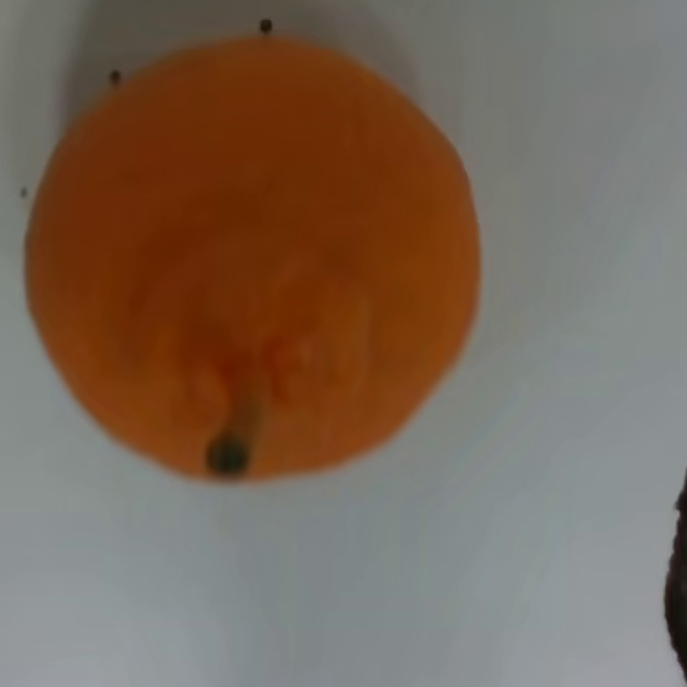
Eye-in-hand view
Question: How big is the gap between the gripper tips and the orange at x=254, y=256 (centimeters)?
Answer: 5.5cm

